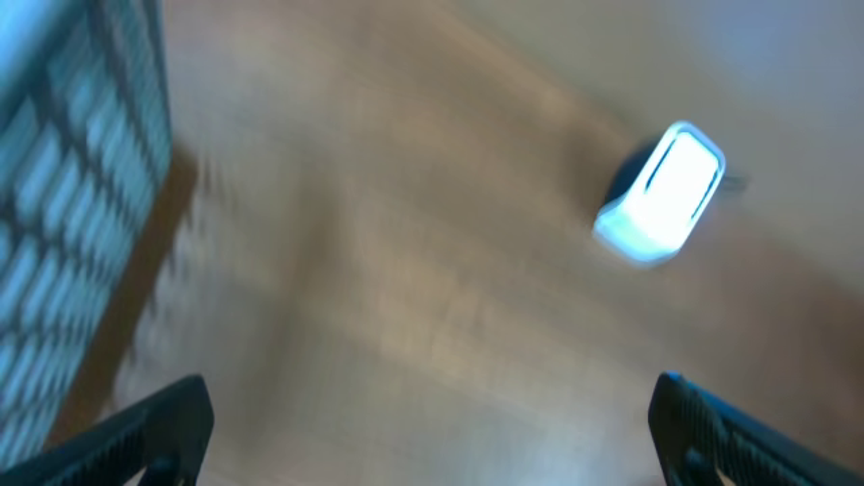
The displacement from the fingertips to the grey lattice basket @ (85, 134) in the end-effector frame is 13.9 cm left, 3.5 cm up and 10.5 cm forward.
